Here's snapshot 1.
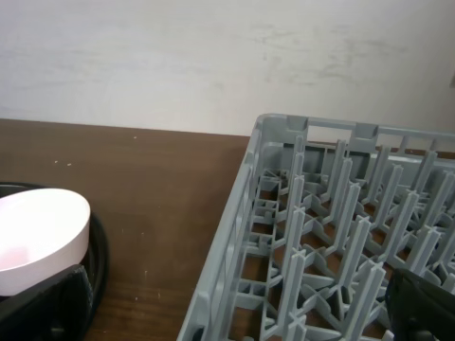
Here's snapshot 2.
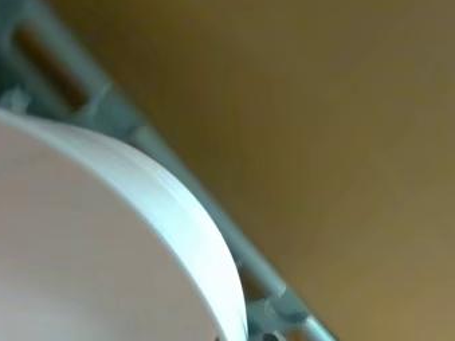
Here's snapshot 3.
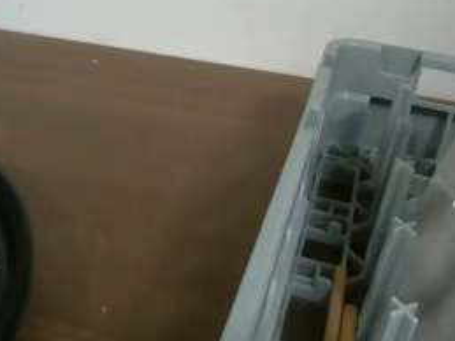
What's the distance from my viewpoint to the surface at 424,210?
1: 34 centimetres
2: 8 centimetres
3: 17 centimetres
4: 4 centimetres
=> 1
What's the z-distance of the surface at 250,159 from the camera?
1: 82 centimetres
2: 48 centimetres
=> 2
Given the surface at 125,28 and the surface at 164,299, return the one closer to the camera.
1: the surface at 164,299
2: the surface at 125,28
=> 1
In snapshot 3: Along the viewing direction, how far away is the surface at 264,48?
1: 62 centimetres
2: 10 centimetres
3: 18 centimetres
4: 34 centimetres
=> 1
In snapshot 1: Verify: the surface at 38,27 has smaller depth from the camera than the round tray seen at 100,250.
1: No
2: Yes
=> 1
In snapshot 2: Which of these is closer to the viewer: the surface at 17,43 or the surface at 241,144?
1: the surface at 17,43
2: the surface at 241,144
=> 1
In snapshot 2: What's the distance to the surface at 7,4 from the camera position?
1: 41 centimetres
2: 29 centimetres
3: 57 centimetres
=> 2
